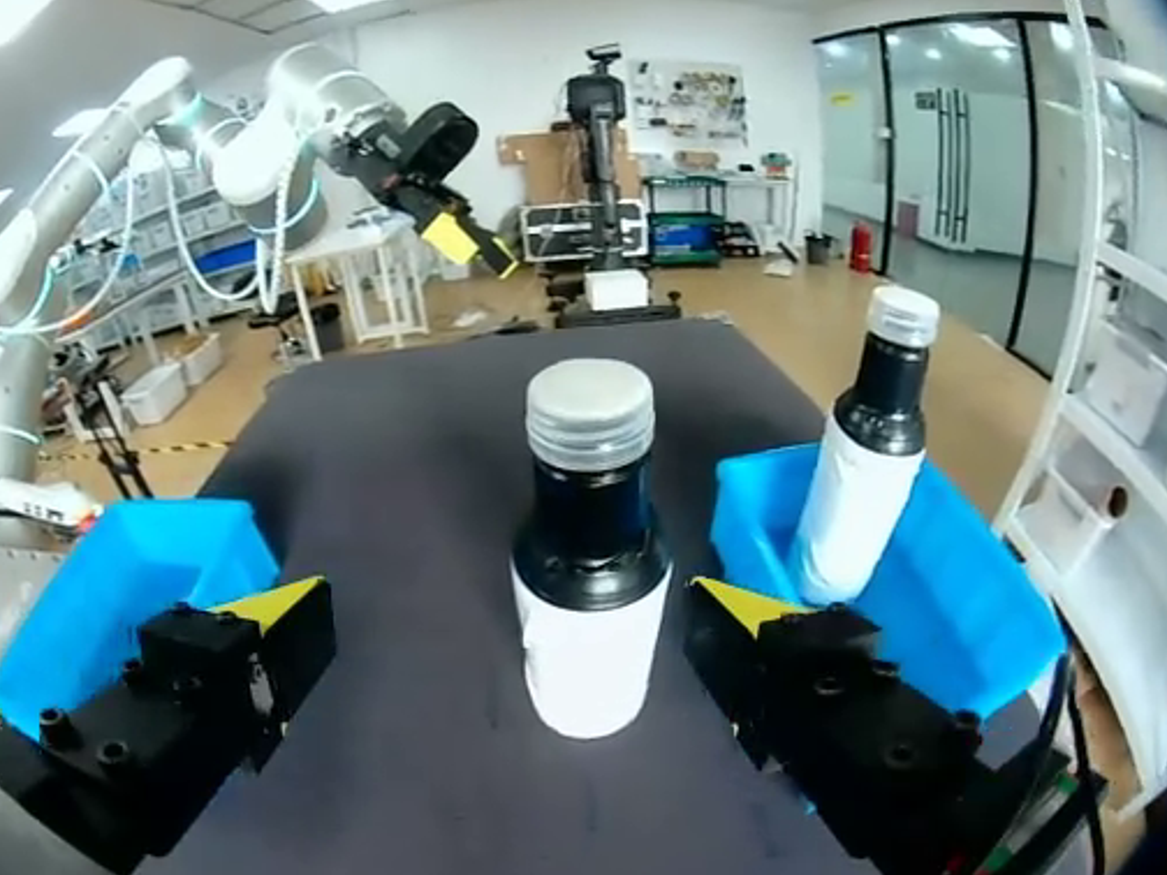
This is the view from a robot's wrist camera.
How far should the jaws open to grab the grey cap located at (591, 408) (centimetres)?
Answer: Approx. 3.8 cm.
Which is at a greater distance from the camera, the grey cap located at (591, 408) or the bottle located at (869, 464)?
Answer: The bottle.
